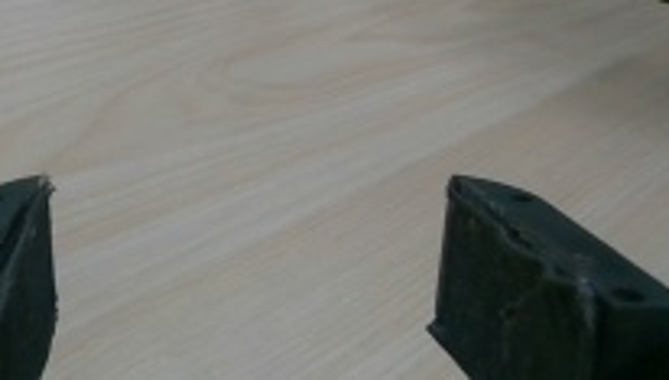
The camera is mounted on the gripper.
[request] does the camera sit more than 0.16 meters from the spot at pixel (17, 4)
[reply] yep
[request] does the camera sit more than 0.3 meters from the spot at pixel (176, 355)
[reply] nope
[request] does the camera sit more than 0.3 meters from the spot at pixel (128, 141)
[reply] nope
[request] does the camera sit more than 0.2 meters from the spot at pixel (504, 144)
[reply] yep
